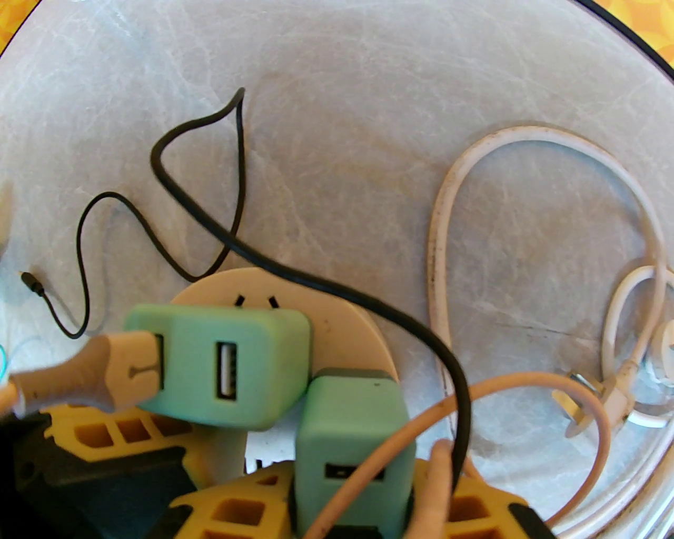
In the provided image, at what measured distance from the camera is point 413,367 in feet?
0.46

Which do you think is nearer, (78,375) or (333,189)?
(78,375)

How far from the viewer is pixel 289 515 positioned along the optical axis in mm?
66

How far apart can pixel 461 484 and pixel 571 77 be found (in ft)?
0.67

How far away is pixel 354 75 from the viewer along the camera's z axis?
0.466 feet

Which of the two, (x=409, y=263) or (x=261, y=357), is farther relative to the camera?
(x=409, y=263)

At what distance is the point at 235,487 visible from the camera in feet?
0.23

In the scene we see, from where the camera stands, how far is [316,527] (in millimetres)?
61

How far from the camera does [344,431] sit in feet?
0.22

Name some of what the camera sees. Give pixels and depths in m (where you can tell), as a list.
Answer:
- round beige socket [337,311]: 0.111 m
- loose white plug [616,405]: 0.104 m
- thin black cable [195,211]

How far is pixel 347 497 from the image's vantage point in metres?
0.06

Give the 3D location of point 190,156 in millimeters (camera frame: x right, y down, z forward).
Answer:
(-71, -62, 146)

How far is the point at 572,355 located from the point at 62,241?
27.6cm

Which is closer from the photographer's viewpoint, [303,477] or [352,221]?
[303,477]

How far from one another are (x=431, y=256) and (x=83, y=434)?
0.14 meters

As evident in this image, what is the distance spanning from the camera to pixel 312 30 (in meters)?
0.14

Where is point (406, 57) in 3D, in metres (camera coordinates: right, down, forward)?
(0.032, -0.113, 0.141)

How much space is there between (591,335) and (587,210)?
0.199 feet
